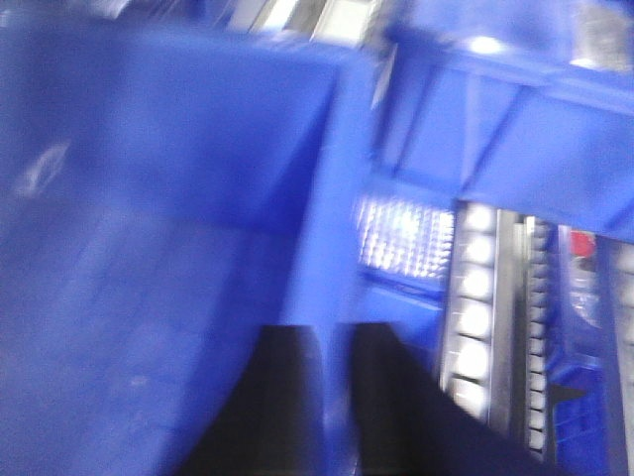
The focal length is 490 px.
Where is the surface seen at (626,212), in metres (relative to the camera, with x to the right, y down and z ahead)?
(0.263, -0.007, 0.416)

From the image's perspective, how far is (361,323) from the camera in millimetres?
116

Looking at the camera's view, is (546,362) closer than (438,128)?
No

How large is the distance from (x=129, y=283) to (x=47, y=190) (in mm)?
111

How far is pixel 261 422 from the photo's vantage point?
79 millimetres

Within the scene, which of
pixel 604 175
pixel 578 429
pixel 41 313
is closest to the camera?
pixel 41 313

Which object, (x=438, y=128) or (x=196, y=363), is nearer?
(x=196, y=363)

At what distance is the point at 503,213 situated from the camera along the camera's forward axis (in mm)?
460

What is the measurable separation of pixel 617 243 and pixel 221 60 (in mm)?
398

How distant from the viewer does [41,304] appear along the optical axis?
34.6 centimetres

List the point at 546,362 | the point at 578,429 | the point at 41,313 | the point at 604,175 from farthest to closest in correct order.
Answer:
the point at 546,362
the point at 578,429
the point at 604,175
the point at 41,313

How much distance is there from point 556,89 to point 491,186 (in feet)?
0.36

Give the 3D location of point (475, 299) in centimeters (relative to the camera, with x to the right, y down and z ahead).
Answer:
(13.4, 6.6, 41.3)

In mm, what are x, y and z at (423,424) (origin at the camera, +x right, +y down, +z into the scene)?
(17, 32, 77)

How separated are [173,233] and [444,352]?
23.4 centimetres

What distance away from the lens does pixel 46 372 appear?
12.52 inches

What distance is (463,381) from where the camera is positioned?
0.37 m

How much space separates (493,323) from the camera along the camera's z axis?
1.323 feet

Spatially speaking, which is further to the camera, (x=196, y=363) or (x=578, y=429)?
(x=578, y=429)

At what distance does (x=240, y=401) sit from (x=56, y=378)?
28.6 cm

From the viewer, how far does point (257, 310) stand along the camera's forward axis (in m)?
0.35

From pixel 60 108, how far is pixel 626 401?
1.539ft

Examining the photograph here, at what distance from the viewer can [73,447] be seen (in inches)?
11.56
